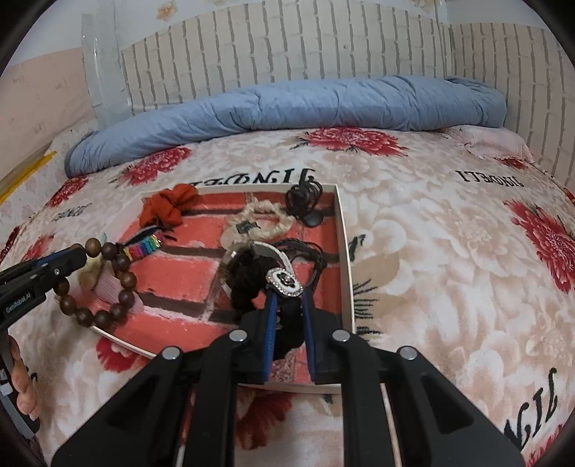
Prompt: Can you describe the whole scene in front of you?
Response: An open box with compartments sits on a quilt with a floral pattern, and it holds several soft bands and other small accessories. A loop of dark brown beads is at its left side, near a black gripper. Behind it are a long blue cushion or roll and a pale headboard with vertical ribs.

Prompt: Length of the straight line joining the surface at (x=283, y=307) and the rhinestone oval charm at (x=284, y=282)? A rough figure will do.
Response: around 14mm

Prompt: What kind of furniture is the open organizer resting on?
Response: A bed

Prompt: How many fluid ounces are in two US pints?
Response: Two US pints are 32 US fluid ounces.

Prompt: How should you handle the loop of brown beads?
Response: Gently, without pulling hard on it

